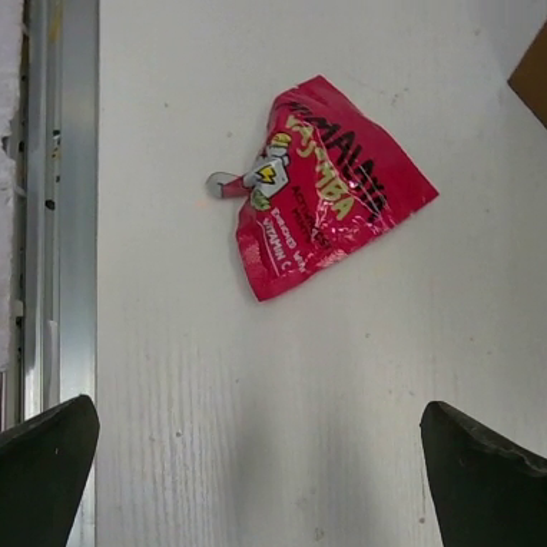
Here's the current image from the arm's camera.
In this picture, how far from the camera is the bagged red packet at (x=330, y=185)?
About 26.7 cm.
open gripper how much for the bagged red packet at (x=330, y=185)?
About 8.6 cm.
